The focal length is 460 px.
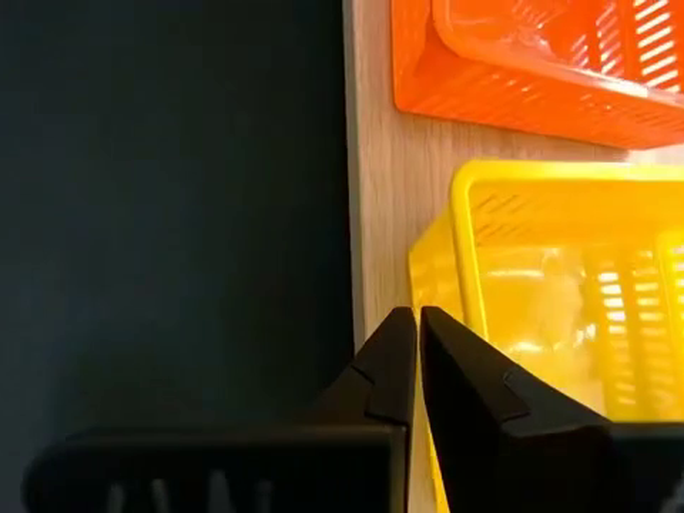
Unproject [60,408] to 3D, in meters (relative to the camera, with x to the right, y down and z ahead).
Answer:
(-0.096, 0.052, 0.166)

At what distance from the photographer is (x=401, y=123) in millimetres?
182

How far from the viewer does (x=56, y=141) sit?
0.174 meters

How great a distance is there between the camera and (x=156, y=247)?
0.589ft

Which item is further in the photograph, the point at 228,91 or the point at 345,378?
the point at 228,91

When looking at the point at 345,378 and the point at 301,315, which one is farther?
the point at 301,315

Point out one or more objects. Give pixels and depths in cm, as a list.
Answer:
- shelf (378,170): 17.5 cm

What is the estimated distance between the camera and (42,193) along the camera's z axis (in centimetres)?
17.0

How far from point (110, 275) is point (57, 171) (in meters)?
0.041

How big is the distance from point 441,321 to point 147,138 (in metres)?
0.142

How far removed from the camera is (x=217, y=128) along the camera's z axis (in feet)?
0.627

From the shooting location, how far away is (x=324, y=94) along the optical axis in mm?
206

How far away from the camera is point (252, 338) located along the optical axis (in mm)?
187

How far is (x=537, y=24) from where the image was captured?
219 millimetres

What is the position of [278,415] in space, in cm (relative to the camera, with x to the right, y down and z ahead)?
(-2.5, 6.3, 18.6)

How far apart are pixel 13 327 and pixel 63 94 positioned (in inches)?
3.29

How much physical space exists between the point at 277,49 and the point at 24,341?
0.147 m
